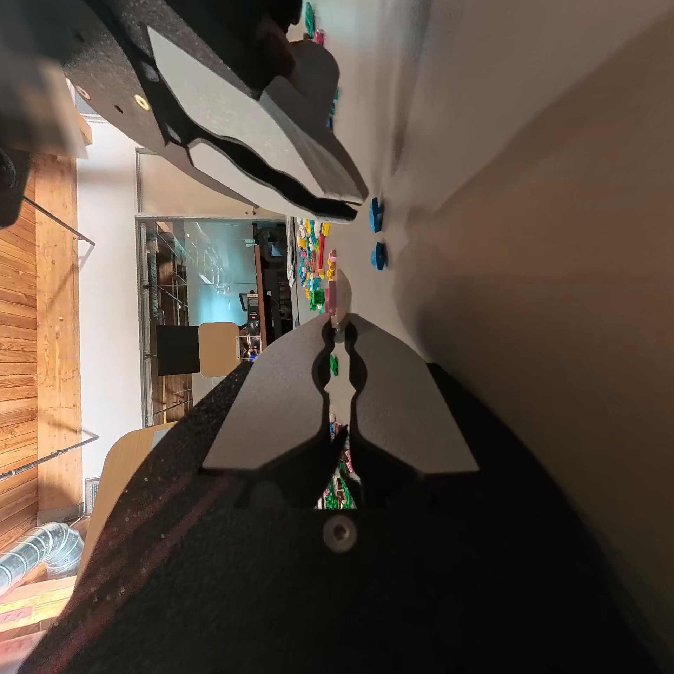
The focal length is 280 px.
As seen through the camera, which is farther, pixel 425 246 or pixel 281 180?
pixel 281 180

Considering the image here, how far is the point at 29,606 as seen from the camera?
2114mm

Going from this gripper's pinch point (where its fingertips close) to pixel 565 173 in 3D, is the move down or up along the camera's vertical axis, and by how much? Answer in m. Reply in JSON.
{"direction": "up", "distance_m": 0.023}

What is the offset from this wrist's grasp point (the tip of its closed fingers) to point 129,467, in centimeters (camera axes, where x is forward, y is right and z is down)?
(36.5, -37.3, 24.3)

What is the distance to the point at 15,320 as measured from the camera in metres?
3.040

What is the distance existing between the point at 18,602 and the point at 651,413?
373.9 centimetres

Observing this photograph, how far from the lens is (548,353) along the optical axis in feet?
0.206

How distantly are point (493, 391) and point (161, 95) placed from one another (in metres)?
0.177

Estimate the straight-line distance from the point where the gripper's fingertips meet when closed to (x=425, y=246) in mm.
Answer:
55

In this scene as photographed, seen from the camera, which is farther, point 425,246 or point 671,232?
point 425,246

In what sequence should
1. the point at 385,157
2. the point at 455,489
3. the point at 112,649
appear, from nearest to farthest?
the point at 112,649, the point at 455,489, the point at 385,157

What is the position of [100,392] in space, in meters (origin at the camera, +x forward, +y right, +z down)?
(3.480, -2.905, 0.680)

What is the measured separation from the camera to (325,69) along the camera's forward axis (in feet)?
0.407

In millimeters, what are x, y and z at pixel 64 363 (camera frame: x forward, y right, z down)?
(3354, -3233, 310)

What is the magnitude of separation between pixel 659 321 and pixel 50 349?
4.744m

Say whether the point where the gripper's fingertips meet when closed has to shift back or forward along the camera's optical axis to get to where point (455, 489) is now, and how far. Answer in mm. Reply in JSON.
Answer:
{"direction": "back", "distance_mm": 83}

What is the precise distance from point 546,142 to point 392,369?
0.220ft

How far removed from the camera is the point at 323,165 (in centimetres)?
11.9

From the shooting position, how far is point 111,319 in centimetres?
359.0

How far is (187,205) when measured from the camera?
13.097 feet

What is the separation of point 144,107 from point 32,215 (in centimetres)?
498.5

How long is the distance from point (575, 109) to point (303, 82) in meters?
0.107

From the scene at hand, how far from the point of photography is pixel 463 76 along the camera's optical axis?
0.083 meters

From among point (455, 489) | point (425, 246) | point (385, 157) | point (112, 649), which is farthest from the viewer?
point (385, 157)

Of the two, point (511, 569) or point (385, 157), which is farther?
point (385, 157)

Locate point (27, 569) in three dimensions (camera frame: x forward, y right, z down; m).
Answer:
(2.094, -2.289, 1.719)

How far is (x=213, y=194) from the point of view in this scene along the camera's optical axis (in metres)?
4.068
